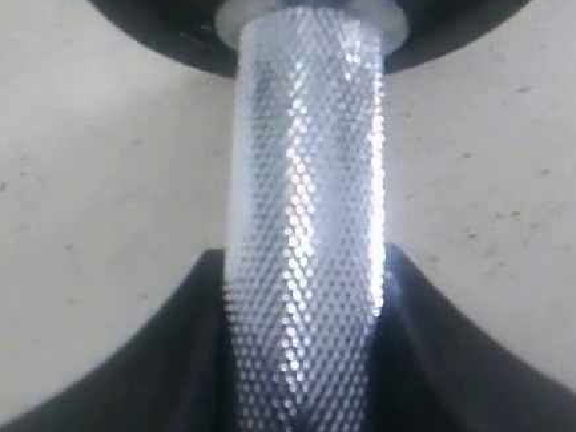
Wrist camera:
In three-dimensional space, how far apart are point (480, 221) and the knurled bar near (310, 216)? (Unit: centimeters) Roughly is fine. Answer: 7 cm
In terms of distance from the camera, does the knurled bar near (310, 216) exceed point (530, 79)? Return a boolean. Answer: False
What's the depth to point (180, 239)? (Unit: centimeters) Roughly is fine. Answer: 15 cm
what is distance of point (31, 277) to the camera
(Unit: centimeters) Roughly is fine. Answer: 15 cm
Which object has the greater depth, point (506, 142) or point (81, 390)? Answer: Point (506, 142)
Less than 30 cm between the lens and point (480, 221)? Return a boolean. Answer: True
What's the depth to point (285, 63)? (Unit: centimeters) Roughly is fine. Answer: 10 cm
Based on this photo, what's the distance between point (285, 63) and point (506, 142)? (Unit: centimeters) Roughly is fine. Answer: 7 cm
